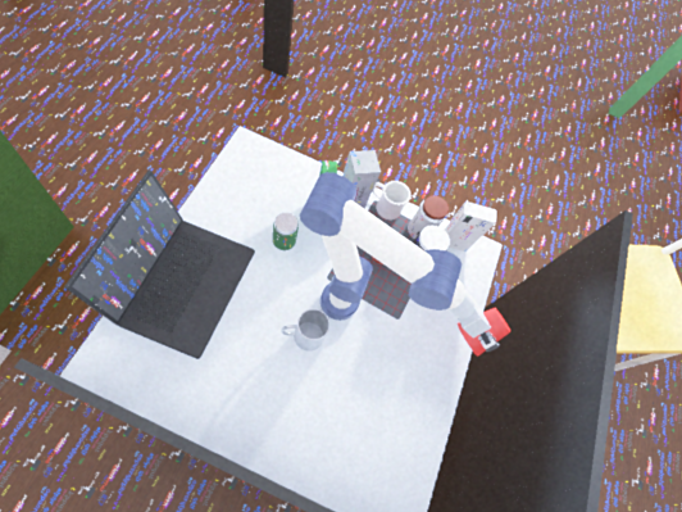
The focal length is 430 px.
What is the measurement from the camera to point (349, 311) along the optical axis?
3.730ft

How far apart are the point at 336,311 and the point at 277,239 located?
249 mm

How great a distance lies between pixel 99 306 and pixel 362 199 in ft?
2.363

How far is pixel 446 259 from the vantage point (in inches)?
31.73

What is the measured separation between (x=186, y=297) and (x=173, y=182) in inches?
45.41

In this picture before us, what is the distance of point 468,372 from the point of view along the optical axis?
5.178 feet

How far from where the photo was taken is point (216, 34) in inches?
100.53

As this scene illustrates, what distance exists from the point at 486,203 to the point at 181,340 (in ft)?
5.958

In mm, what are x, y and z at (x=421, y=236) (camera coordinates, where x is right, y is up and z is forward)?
(210, 50, 1151)

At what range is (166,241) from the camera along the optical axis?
114.1 centimetres

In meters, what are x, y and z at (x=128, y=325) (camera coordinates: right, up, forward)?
(-0.519, -0.169, 1.044)

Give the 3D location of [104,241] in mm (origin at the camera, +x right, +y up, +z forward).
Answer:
(-517, 31, 935)

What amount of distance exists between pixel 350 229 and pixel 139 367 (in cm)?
63.4

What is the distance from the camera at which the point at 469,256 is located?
132.0 centimetres

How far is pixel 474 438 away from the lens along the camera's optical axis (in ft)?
4.244

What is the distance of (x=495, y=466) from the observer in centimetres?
111.2

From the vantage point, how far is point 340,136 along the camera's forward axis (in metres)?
2.379

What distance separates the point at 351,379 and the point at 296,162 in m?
0.679
